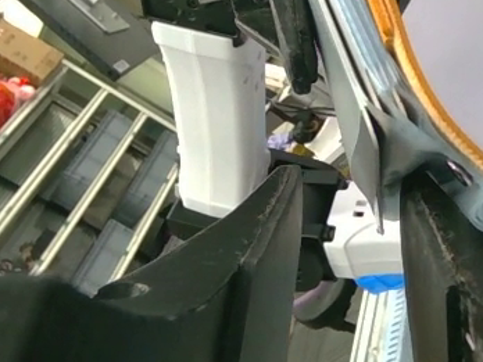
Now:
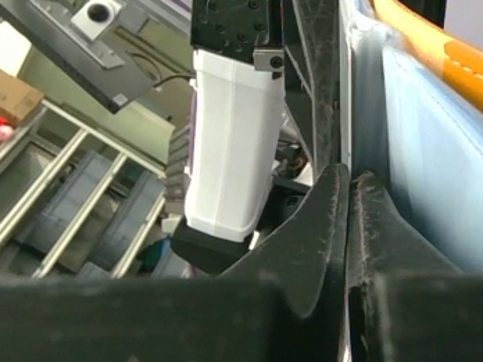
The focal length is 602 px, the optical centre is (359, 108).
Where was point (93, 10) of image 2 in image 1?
out of view
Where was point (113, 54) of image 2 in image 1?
[116, 18]
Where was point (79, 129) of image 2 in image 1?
[100, 89]
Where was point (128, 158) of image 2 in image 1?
[148, 117]
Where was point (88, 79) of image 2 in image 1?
[86, 46]
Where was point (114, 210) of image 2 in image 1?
[136, 168]
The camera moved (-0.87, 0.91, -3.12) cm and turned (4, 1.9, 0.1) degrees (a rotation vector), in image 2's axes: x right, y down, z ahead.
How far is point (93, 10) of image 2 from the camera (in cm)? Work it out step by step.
Same point in image 1: out of view, so can't triangulate
Depth by eye ≈ 71.6 cm
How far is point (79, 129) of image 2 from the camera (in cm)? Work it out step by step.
Same point in image 1: (100, 89)
Lens distortion: small
With the camera's turn undone = (100, 89) rotated by (-4, -1.9, -0.1) degrees = (76, 132)
Parallax in x = 76 − 79 = -3 px, too small to triangulate
Depth by eye ≈ 415.3 cm
